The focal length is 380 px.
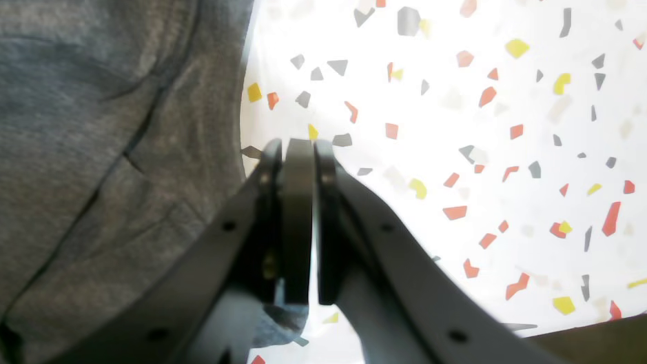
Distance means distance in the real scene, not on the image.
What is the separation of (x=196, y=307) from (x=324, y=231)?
4.1 cm

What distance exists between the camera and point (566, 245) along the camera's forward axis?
0.23 m

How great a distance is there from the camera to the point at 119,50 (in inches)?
6.24

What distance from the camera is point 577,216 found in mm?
228

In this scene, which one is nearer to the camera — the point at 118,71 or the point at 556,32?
the point at 118,71

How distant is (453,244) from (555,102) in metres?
0.10

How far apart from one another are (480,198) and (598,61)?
0.10 metres

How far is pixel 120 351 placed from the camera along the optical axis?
0.05 meters

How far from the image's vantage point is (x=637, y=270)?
0.24 m

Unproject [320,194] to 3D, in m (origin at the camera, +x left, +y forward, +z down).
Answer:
(0.001, 0.095, 0.003)

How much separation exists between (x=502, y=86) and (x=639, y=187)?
0.11m

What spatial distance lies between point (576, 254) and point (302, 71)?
0.634ft

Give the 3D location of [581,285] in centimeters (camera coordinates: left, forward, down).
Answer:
(-15.6, 23.2, 6.3)

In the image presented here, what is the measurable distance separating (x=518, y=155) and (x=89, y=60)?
219 mm

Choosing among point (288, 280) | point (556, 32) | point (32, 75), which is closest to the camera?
point (288, 280)

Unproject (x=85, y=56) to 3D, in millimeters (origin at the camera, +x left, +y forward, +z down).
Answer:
(99, 155, -52)

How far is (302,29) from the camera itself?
0.617 feet

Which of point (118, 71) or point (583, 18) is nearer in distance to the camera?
point (118, 71)

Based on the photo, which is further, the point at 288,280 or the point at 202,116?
the point at 202,116

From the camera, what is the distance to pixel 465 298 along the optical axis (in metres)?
0.07

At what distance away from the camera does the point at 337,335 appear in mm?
204

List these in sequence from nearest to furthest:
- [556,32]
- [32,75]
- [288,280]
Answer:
1. [288,280]
2. [32,75]
3. [556,32]

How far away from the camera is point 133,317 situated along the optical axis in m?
0.06
